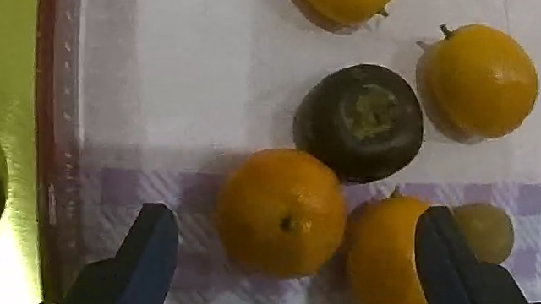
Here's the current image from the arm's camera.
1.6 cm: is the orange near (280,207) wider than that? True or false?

True.

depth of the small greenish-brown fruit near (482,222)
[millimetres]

Approximately 162 mm.

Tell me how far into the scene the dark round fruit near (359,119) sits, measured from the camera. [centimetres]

Approximately 15.7 cm.

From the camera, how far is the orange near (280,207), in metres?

Approximately 0.138 m.

